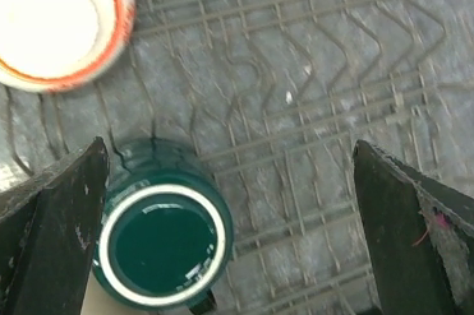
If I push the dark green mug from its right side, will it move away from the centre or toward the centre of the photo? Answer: away from the centre
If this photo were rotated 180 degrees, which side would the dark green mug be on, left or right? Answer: right
